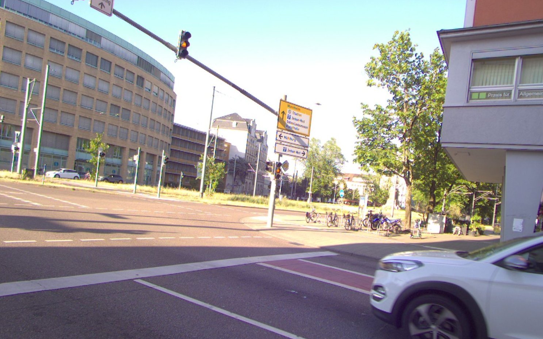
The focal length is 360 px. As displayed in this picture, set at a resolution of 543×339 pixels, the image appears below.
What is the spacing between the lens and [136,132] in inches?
2948

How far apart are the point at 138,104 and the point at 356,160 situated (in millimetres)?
60121

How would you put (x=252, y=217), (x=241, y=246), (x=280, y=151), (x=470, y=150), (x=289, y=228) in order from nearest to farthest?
1. (x=241, y=246)
2. (x=470, y=150)
3. (x=280, y=151)
4. (x=289, y=228)
5. (x=252, y=217)

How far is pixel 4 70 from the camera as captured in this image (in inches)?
2169

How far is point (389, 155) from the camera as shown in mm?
24648

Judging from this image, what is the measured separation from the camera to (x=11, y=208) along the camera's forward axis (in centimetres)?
1160

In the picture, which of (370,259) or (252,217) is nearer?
(370,259)

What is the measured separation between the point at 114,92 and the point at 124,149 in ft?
34.1

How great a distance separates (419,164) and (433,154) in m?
3.33

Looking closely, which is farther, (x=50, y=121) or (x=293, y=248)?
(x=50, y=121)

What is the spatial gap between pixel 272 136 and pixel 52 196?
35.8ft

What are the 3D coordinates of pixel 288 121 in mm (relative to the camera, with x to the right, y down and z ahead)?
(840, -2196, 17569)

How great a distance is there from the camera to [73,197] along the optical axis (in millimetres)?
18759

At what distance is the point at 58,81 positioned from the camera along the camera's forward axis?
6029cm

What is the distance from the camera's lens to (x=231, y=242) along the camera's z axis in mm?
10765

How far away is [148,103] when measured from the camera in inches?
3066

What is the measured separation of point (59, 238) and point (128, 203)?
39.3 ft

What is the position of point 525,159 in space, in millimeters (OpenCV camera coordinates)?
(8804, -332, 12128)

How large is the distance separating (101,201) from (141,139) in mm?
60729

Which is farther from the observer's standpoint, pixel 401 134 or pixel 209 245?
pixel 401 134

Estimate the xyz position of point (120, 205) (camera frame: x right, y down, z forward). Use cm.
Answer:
(-743, 173, 1800)

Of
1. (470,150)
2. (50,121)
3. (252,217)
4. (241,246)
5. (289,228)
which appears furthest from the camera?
(50,121)

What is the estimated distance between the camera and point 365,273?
8.70 metres
